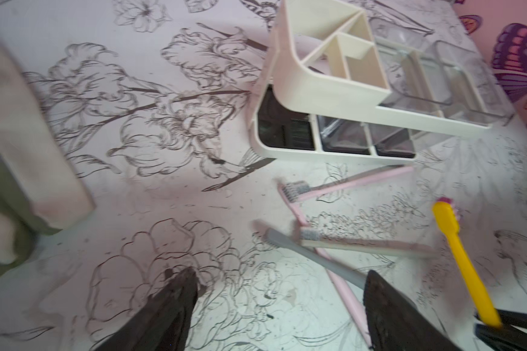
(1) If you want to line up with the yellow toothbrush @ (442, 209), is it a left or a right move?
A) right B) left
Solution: A
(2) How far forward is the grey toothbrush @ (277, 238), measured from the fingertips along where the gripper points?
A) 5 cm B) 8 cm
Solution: B
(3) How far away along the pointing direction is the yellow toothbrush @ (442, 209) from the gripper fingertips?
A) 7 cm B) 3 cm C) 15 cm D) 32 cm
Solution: A
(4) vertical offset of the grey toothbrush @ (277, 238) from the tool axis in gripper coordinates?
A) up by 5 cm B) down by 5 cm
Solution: B
